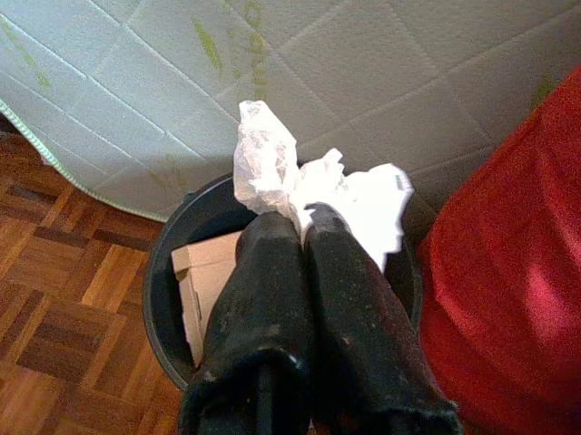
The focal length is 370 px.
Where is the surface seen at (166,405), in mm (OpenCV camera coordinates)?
(-199, 310, 600)

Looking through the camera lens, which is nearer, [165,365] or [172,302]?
[165,365]

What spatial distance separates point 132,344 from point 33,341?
7.47 inches

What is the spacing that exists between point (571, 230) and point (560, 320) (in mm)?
74

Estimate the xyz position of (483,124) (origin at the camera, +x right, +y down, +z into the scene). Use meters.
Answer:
(0.172, -0.081, 0.316)

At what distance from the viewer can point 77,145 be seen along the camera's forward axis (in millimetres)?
571

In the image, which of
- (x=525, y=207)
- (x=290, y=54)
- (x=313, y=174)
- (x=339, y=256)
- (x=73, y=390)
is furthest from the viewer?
(x=73, y=390)

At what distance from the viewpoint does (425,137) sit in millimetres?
349

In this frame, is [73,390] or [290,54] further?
[73,390]

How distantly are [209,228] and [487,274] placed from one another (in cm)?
33.2

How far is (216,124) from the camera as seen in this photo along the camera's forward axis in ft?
1.400

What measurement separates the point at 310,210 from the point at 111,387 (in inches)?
26.59

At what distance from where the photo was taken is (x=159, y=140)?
491 mm

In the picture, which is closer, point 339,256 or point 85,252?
point 339,256

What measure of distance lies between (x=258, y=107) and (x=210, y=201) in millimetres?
350

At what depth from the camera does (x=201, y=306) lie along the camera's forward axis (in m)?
0.452

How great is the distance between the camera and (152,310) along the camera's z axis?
1.287ft

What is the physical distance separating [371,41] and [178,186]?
0.405 metres

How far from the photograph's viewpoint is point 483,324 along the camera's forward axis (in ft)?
1.018

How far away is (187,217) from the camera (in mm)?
450

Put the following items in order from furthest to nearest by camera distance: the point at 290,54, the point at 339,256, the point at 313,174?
1. the point at 290,54
2. the point at 313,174
3. the point at 339,256

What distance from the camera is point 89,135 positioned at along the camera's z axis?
0.534 metres

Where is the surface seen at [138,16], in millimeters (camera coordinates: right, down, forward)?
(-134, -181, 326)
